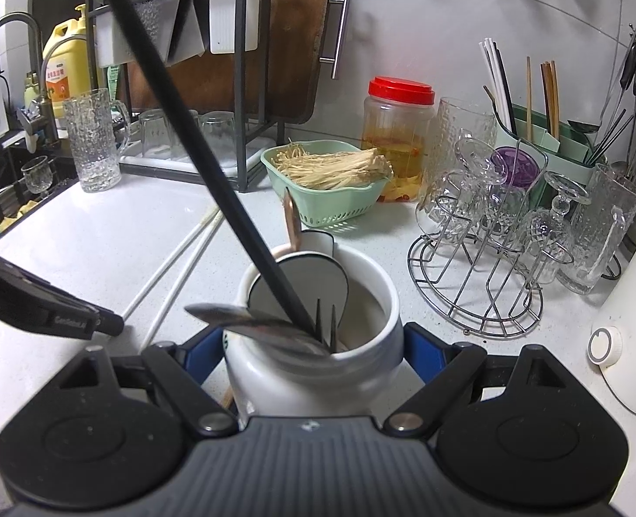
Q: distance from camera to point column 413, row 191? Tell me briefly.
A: Point column 413, row 191 sits about 44.5 centimetres away.
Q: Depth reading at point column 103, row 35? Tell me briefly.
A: Roughly 32.6 centimetres from the viewpoint.
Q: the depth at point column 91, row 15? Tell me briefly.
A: It's roughly 29.5 centimetres from the lens.
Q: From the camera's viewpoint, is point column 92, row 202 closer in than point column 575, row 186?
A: Nope.
